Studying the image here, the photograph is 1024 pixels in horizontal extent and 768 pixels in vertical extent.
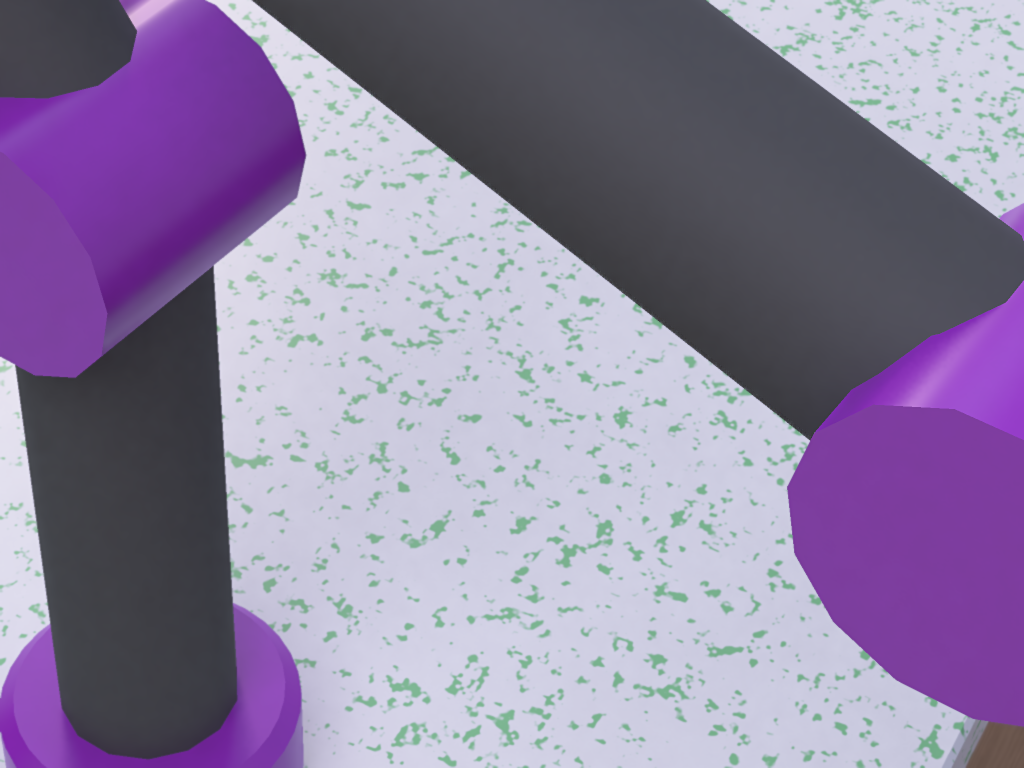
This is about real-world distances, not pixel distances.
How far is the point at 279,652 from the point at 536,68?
282 millimetres

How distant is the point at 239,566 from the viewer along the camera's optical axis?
67.6 centimetres

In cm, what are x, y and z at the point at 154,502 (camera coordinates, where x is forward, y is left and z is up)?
(52.4, 7.8, -2.6)

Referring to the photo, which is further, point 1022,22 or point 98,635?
point 1022,22

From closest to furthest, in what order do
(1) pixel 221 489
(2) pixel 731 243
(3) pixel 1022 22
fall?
(2) pixel 731 243 → (1) pixel 221 489 → (3) pixel 1022 22

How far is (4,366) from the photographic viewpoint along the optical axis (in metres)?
0.732

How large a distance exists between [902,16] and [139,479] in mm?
463

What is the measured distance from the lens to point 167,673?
563mm

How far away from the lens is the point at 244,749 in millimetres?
585

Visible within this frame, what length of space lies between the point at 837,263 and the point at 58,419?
217mm

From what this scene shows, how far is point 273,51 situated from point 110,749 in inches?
13.65

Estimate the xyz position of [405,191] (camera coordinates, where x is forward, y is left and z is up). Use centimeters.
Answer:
(80.3, 3.6, 6.4)

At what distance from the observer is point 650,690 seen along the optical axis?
64.9 cm

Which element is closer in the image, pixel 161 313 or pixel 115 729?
pixel 161 313

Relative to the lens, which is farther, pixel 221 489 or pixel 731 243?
pixel 221 489

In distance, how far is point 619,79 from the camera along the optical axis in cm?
35.6

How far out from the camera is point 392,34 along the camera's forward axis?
368mm

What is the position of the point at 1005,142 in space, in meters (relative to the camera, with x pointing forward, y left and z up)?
(0.836, -0.172, 0.084)

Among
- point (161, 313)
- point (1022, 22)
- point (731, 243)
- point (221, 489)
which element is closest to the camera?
point (731, 243)

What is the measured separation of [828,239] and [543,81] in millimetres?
49

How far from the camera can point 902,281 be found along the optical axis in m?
0.345

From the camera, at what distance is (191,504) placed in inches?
20.93

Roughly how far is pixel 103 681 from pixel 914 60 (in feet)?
1.421
